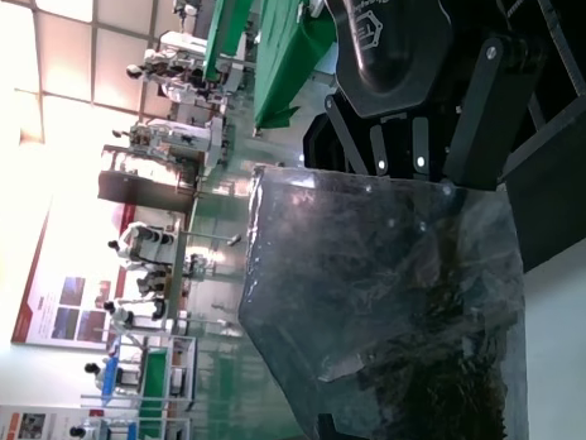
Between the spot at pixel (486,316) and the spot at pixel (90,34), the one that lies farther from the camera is the spot at pixel (90,34).
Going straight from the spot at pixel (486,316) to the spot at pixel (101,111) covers 8.85m.
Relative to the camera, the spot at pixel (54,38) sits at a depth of 7.29m.
